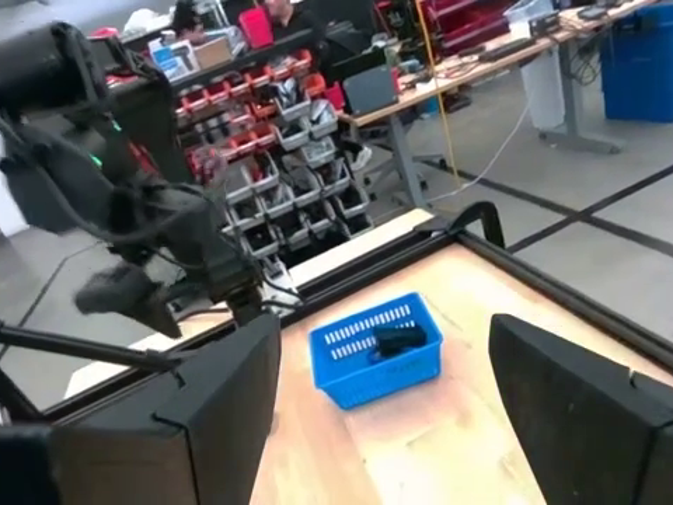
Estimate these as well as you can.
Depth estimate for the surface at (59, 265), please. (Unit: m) 4.15 metres.
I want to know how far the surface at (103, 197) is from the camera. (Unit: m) 0.34 metres.
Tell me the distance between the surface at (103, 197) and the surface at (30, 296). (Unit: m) 4.13 metres.
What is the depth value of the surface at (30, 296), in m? 3.71 metres.
